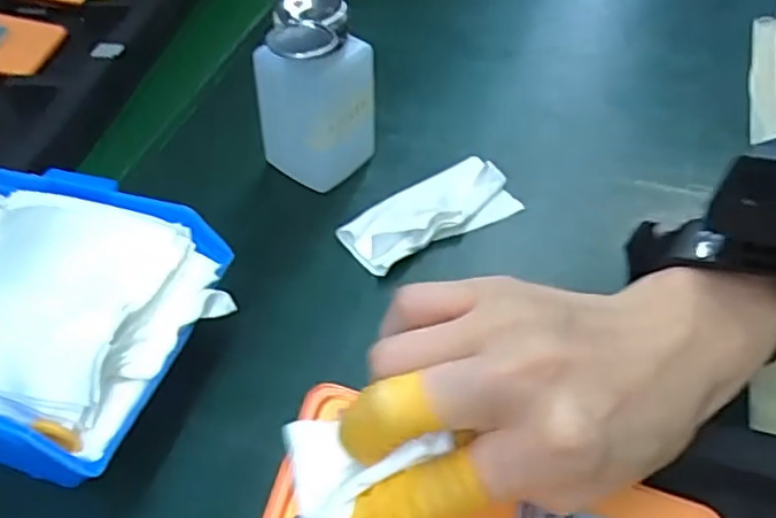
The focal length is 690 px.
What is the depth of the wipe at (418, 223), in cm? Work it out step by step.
Edge pixels: (350, 254), (506, 178)
Actual size ≈ 9.8 cm
Apparent size = √((506 - 350)² + (254 - 178)²) = 174 px
Depth = focal length · actual size / apparent size = 690 · 9.8 / 174 = 38.9 cm
